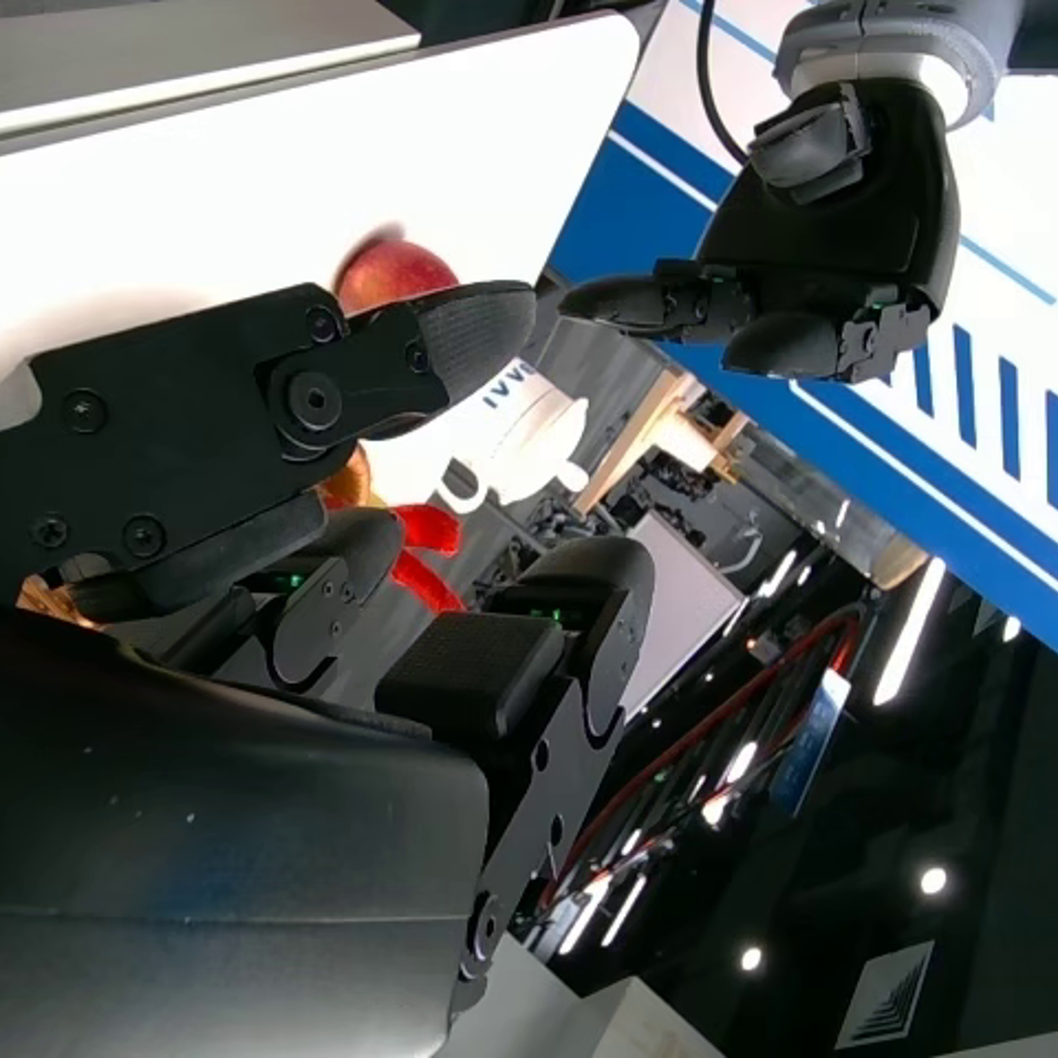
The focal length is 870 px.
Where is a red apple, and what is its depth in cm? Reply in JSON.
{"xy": [393, 270], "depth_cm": 43.6}
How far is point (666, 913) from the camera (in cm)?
480.4
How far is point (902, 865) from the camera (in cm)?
360.4
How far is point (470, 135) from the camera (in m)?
0.439
